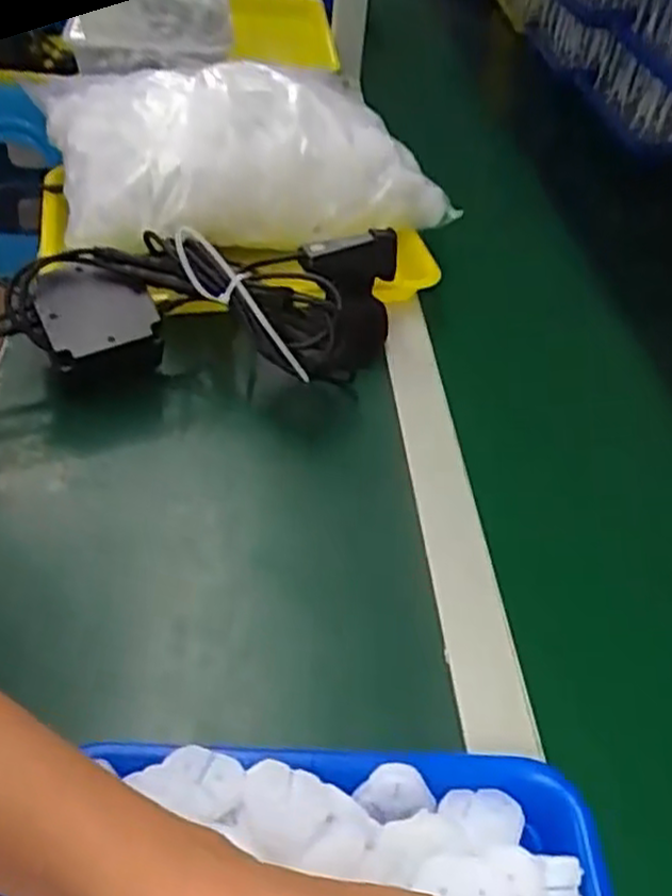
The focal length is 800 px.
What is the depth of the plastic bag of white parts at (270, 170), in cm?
73.6
